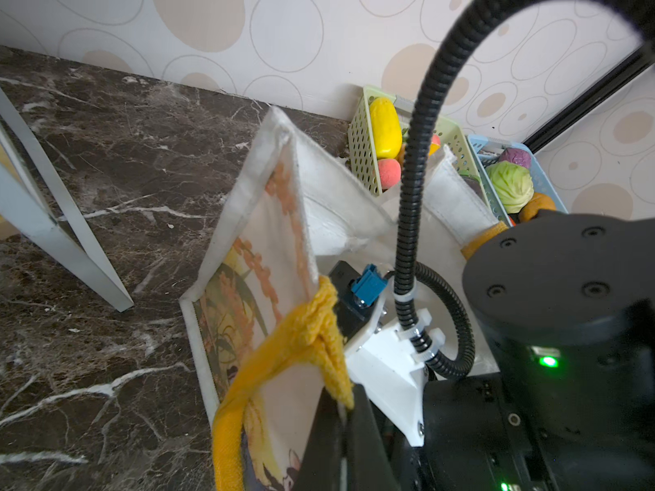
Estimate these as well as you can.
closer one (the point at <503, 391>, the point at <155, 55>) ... The point at <503, 391>
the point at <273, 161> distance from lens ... 108 mm
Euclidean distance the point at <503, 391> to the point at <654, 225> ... 92 mm
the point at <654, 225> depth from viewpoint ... 81 mm
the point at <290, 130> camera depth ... 102 mm
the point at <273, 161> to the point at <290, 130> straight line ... 13 mm
